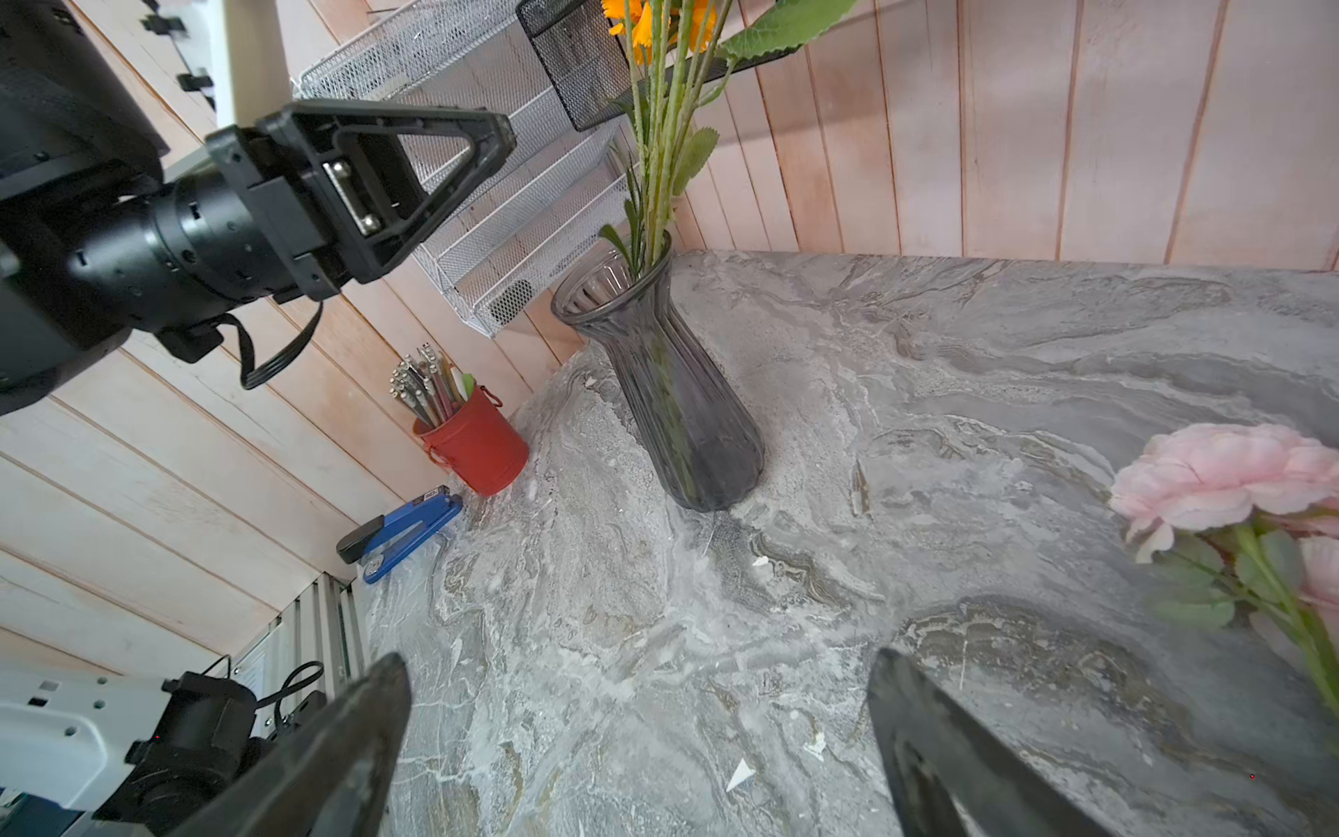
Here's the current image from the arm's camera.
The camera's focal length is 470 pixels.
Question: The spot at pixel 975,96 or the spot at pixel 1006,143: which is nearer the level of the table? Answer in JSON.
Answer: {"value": "spot at pixel 1006,143"}

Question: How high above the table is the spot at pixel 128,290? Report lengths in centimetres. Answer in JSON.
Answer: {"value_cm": 35.2}

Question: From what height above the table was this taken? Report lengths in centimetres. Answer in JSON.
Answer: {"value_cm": 32.9}

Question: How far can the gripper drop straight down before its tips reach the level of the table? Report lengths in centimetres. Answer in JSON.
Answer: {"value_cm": 24.0}

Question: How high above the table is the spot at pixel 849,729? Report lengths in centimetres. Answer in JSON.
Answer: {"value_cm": 0.0}

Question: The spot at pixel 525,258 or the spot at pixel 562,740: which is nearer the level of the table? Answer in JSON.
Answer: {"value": "spot at pixel 562,740"}

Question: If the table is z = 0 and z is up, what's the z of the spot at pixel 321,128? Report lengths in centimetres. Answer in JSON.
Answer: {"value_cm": 35.4}

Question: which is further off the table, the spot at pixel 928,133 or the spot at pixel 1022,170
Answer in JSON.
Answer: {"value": "spot at pixel 928,133"}

